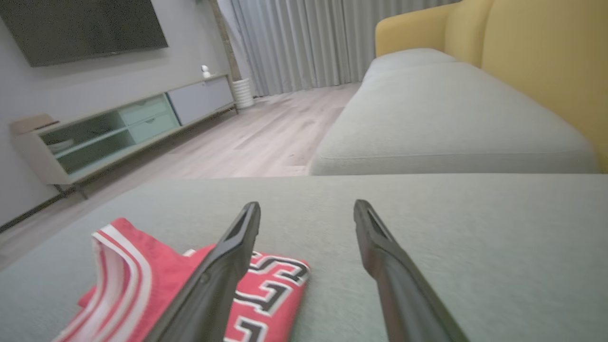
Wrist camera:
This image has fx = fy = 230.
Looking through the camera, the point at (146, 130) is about 1.92 m away.
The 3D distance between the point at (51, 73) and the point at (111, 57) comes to 0.48 m.
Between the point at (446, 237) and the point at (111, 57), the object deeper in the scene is the point at (111, 57).
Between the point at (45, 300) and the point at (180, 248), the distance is 0.17 m.
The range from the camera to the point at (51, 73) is 1.52 m.
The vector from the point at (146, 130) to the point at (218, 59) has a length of 1.60 m.
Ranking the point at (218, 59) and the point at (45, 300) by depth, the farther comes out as the point at (218, 59).
